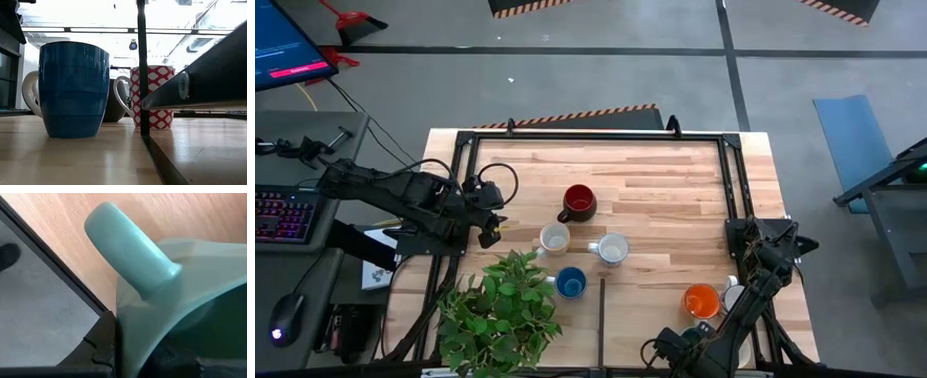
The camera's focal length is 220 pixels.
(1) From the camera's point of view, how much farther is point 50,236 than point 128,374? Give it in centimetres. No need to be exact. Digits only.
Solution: 9
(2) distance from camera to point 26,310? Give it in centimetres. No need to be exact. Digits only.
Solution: 108
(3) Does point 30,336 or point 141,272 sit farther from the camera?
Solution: point 30,336
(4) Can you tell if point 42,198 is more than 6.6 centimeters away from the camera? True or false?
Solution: true
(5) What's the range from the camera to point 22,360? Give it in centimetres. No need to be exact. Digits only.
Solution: 122
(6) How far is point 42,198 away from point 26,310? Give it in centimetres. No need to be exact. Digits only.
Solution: 105
